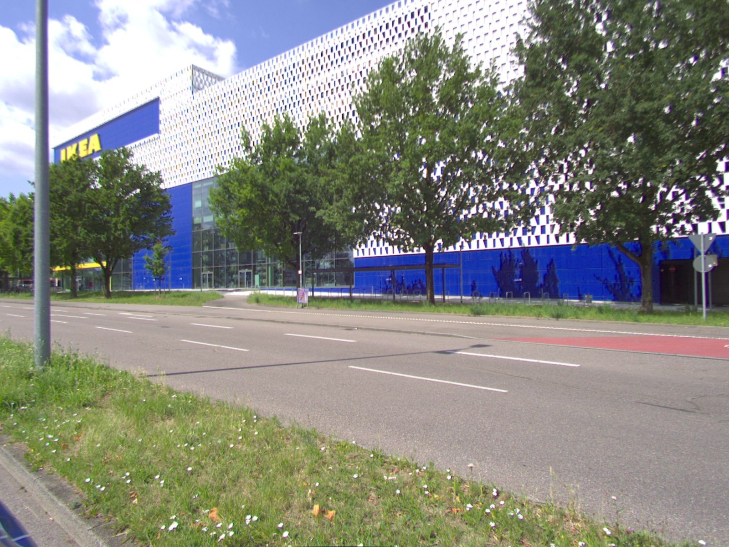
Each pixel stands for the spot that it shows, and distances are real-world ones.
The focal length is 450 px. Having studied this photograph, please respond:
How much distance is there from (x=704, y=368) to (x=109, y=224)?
180ft

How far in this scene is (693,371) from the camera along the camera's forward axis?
29.0ft

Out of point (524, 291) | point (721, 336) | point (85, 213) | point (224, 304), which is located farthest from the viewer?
point (85, 213)

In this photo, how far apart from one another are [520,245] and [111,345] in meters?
33.2

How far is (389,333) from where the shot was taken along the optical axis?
53.7ft

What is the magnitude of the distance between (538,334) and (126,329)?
14.2 meters

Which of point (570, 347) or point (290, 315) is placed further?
point (290, 315)

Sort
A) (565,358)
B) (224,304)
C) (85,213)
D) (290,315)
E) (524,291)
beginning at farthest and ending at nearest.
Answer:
1. (85,213)
2. (524,291)
3. (224,304)
4. (290,315)
5. (565,358)

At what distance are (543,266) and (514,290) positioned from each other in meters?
2.91

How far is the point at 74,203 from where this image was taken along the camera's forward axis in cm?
4024

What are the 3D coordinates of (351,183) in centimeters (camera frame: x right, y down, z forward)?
(-75, -480, 2503)

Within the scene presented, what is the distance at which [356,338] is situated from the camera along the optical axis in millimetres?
14207

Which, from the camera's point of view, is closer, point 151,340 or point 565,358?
point 565,358

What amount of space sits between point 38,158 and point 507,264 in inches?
1426

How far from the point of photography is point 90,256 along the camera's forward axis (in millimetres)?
44763

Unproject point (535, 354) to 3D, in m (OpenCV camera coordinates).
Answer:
(3.94, 1.82, 10.69)

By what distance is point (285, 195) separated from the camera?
1186 inches

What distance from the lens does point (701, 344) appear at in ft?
40.6

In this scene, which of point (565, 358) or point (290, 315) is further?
point (290, 315)

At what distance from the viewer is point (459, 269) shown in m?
40.7

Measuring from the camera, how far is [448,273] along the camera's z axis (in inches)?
1634

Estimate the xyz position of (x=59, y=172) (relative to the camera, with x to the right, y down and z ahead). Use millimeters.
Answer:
(-34481, -11157, 49866)

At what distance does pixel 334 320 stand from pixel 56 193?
36.5m
